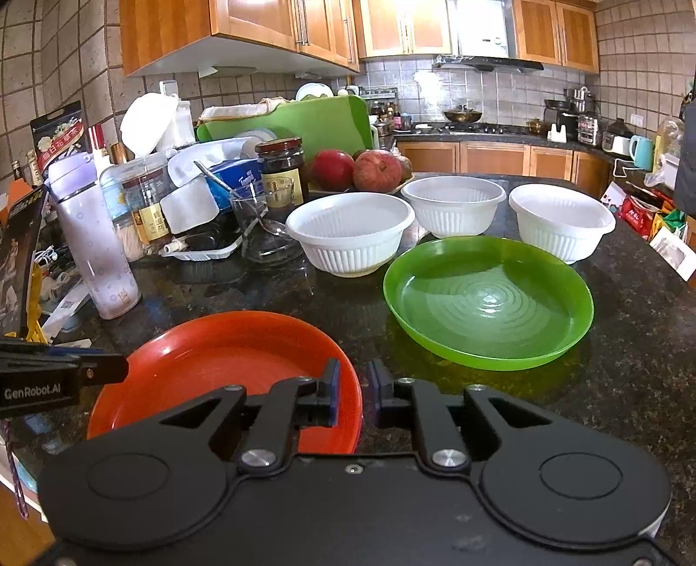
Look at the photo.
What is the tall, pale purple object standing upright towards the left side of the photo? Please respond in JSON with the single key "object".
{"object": "bottle"}
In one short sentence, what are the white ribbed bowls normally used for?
They are normally used for holding food.
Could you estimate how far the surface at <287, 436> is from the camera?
2.4 inches
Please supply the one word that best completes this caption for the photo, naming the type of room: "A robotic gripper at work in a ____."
Kitchen
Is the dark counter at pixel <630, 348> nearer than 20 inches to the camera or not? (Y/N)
Y
